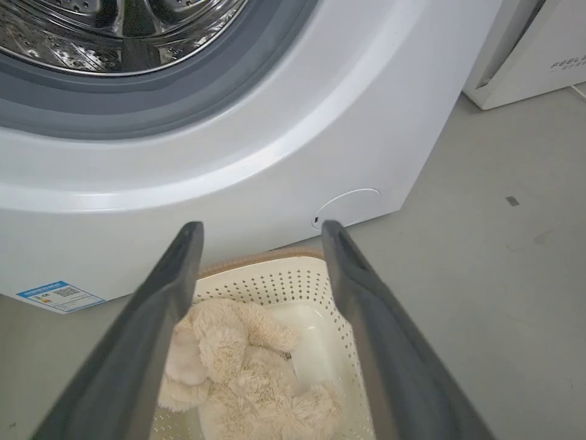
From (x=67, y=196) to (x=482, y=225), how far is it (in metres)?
0.628

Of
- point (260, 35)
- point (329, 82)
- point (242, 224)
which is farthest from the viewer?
point (242, 224)

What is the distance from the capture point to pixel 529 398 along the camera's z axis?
413mm

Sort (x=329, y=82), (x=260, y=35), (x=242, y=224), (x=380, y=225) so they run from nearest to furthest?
(x=260, y=35) → (x=329, y=82) → (x=242, y=224) → (x=380, y=225)

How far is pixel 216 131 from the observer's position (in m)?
0.287

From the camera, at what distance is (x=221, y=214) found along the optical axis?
1.206ft

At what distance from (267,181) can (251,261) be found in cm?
10.2

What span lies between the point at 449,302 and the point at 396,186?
8.00 inches

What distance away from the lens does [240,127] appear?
29.2 centimetres

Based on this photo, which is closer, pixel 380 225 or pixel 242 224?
pixel 242 224

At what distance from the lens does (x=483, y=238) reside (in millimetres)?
538

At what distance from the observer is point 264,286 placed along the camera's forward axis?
0.422m

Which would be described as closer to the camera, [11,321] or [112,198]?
[112,198]

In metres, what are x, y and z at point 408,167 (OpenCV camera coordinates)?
(0.159, -0.073, 0.422)

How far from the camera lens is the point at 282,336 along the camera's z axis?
394mm

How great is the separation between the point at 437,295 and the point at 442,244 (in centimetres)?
9.4

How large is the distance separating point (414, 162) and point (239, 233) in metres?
0.263

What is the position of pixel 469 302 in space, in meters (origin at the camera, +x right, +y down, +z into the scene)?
(0.275, 0.129, 0.484)

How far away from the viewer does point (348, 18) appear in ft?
0.778

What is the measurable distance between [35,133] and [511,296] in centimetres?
64.3

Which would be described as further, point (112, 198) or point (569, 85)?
point (569, 85)

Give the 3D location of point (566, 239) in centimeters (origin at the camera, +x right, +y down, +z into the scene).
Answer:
(46.8, 3.3, 52.8)

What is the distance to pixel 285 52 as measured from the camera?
9.63 inches
